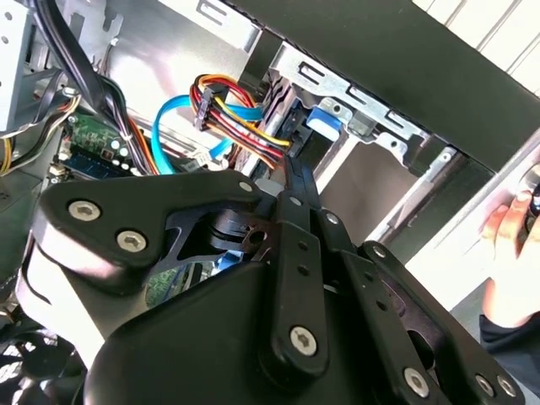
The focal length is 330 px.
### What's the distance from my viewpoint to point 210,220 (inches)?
4.2

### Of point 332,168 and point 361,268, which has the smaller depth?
point 361,268

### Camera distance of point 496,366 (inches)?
3.5

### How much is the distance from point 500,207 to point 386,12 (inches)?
13.1

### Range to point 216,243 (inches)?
4.3

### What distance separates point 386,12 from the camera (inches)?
5.0

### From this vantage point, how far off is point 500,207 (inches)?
14.6

